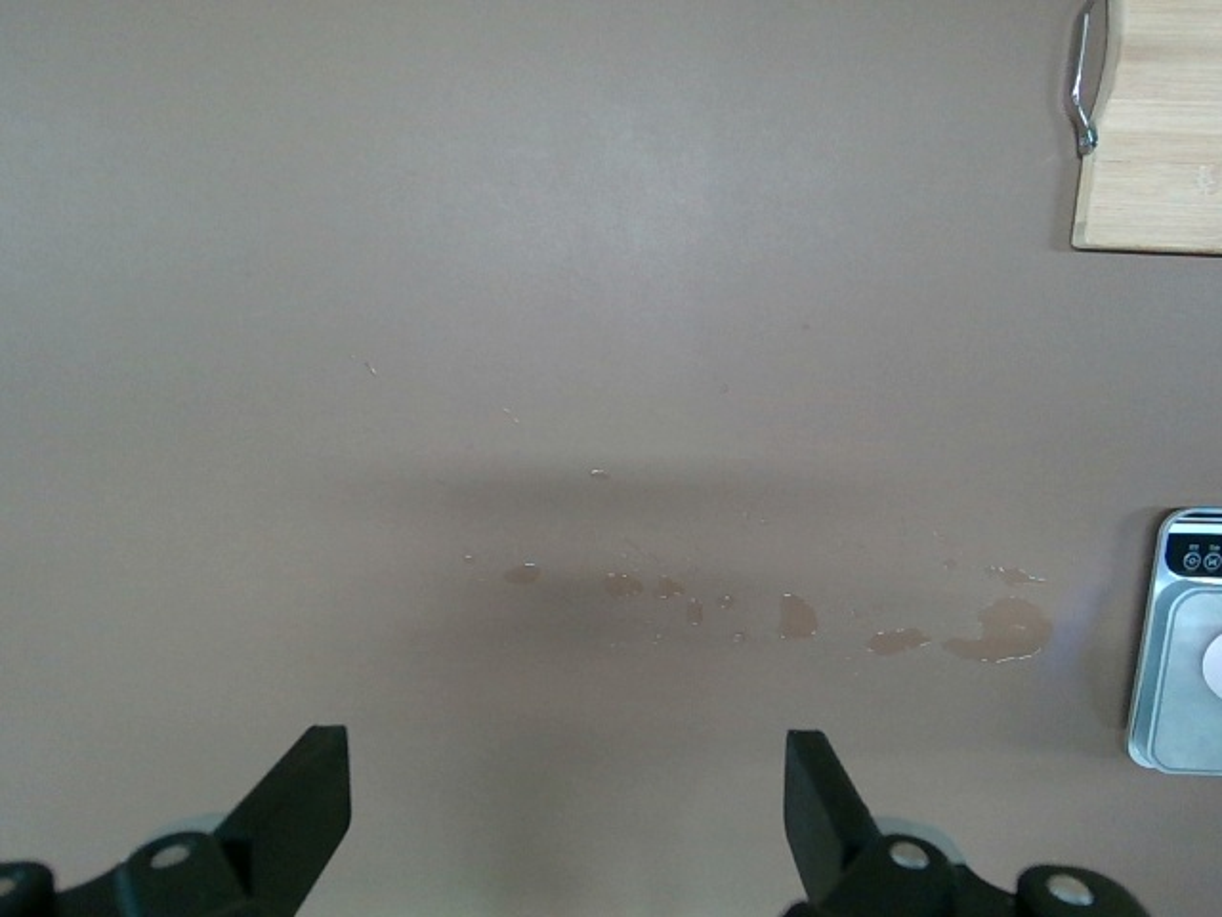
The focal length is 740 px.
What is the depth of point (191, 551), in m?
0.560
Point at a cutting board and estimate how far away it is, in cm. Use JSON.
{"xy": [1152, 176], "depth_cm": 48.7}
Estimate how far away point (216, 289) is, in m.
0.522
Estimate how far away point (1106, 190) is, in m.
0.490
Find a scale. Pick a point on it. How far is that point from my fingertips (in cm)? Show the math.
Where the fingertips would meet: pixel (570, 746), depth ≈ 16.4 cm
Scale: pixel (1177, 688), depth ≈ 53.0 cm
Forward = object depth − fingertip depth = 53.0 − 16.4 = 36.6 cm
Right of the fingertips ≈ 41.5 cm
Down from the fingertips ≈ 9.8 cm
Total distance = √(forward² + right² + down²) = √(36.6² + 41.5² + 9.8²) = 56.2 cm
